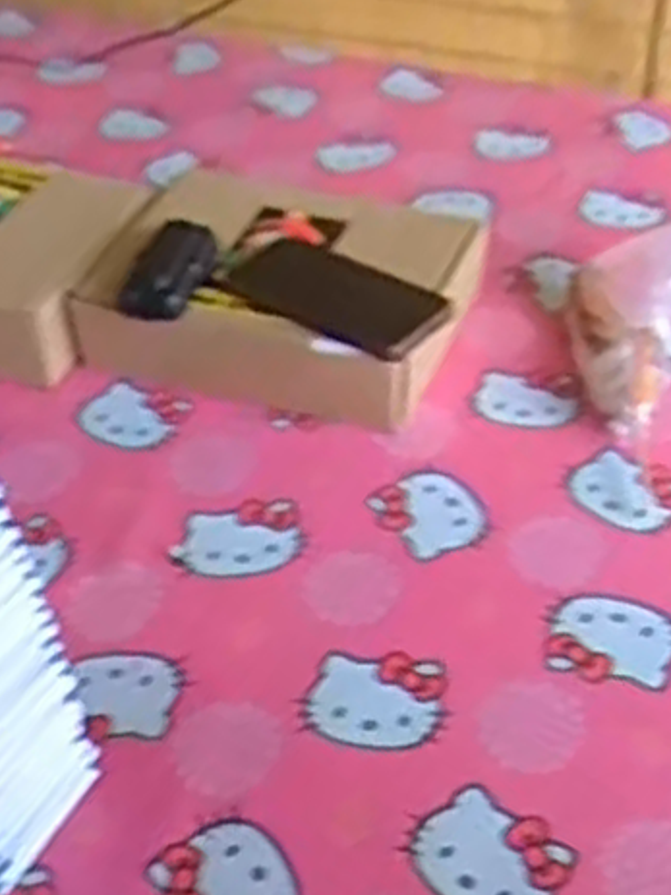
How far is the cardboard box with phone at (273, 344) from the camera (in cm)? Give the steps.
Opposite edges: (98, 261), (456, 331)
Actual size across the line of sight ≈ 27.9 cm
Apparent size = √((456 − 98)² + (331 − 261)²) = 365 px
Focal length ≈ 1290 px
Distance = focal length × actual size / apparent size = 1290 × 27.9 / 365 = 98.6 cm
